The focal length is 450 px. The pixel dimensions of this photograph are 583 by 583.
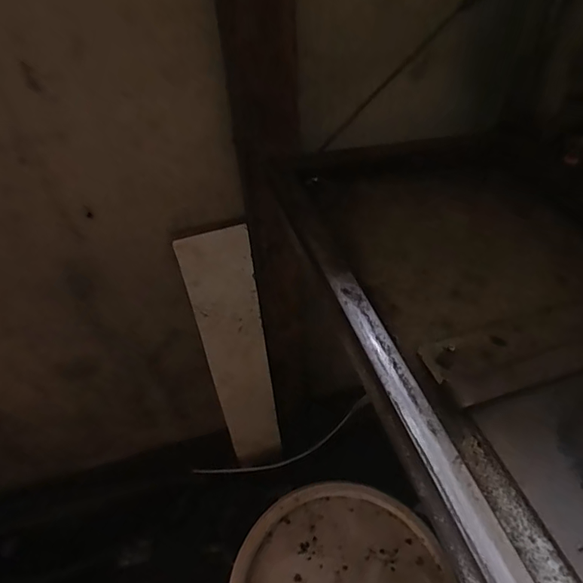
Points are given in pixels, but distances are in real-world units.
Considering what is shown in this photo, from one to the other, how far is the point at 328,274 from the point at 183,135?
25.1 centimetres

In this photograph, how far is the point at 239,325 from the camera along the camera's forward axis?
0.619 metres

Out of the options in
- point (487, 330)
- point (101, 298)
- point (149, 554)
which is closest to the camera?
point (487, 330)

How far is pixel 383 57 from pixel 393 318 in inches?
11.70

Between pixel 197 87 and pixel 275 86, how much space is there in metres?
0.082

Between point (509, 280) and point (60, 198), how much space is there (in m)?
0.402

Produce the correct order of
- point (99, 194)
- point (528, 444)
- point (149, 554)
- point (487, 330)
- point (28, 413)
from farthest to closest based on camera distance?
point (149, 554) > point (28, 413) > point (99, 194) > point (487, 330) > point (528, 444)

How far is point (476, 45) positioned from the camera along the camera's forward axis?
0.461 meters

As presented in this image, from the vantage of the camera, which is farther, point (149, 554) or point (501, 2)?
point (149, 554)

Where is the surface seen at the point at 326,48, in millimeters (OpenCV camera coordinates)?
(32, -225, 420)

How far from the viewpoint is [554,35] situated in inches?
14.56

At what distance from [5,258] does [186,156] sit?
8.57 inches

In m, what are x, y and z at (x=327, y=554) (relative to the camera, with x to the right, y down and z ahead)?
(0.043, 0.317, 0.547)

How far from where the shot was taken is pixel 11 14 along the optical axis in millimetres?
331

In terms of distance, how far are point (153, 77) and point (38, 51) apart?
0.089 metres

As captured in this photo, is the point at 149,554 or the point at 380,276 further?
the point at 149,554

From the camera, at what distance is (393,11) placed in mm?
425

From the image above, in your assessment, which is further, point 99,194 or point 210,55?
point 99,194

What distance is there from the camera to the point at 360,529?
563mm

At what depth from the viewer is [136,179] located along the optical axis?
461 mm

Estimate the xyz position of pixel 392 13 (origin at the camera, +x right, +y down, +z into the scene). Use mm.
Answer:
(95, -261, 426)

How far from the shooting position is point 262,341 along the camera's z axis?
658mm

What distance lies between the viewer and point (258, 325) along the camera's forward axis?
24.84 inches
